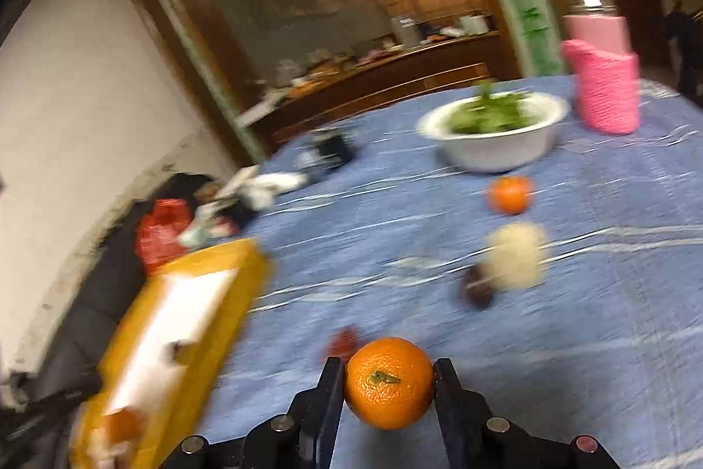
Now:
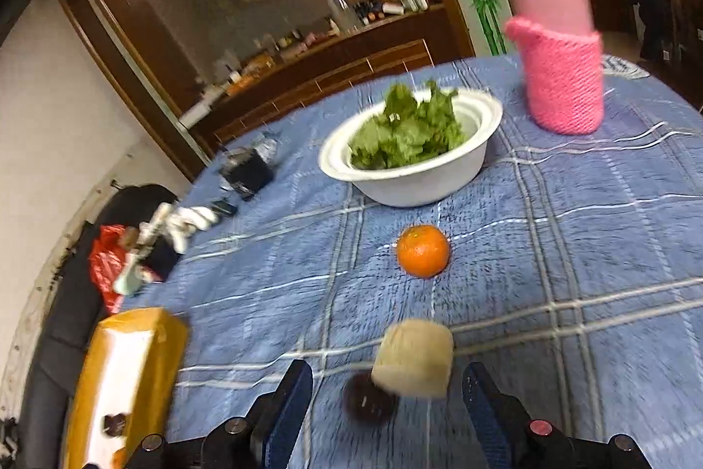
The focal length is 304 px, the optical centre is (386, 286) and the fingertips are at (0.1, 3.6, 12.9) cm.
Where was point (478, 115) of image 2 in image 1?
[544, 110]
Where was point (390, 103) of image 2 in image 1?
[478, 96]
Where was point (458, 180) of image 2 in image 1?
[529, 155]
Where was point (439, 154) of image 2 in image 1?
[520, 127]
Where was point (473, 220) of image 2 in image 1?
[541, 183]
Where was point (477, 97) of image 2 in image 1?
[543, 97]
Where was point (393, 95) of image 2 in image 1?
[481, 87]
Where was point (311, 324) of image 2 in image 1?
[410, 248]
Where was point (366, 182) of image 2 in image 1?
[466, 141]
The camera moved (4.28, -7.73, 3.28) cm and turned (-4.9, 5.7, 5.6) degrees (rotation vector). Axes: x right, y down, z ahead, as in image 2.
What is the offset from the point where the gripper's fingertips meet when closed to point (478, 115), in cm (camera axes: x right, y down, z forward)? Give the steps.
Match in image 1: (544, 110)
Lens distortion: too large to triangulate
Depth ≈ 20.9 cm
Right of the camera ≈ 7.4 cm
Down from the camera ≈ -13.8 cm
From the fingertips = (right, down, depth) - fingertips = (7.4, -13.8, 20.9) - (0.1, 3.6, 12.9) = (7.3, -17.4, 8.0) cm
If I closed now, would that point be between the fingertips? no
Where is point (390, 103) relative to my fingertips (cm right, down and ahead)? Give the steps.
Match in image 1: (478, 96)
Lens distortion: too large to triangulate
Depth ≈ 20.9 cm
Right of the camera ≈ 0.3 cm
Down from the camera ≈ -14.4 cm
From the fingertips = (right, down, depth) - fingertips = (0.3, -14.4, 20.9) - (0.1, 3.6, 12.9) = (0.2, -18.0, 8.0) cm
If I closed now, would that point be between the fingertips? no
